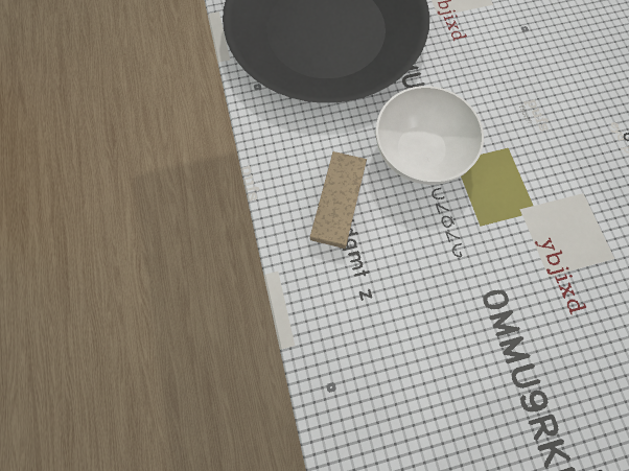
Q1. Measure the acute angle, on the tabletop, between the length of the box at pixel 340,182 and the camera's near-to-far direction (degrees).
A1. 19

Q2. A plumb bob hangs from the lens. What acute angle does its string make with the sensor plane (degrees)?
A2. 75

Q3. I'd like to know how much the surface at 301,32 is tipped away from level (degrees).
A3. 0

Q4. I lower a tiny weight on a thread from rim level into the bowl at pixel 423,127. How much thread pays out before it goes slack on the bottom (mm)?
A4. 32

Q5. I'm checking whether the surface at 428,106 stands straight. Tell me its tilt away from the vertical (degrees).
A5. 42

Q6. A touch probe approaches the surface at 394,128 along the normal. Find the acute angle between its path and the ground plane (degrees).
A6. 55

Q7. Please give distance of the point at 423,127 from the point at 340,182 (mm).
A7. 110

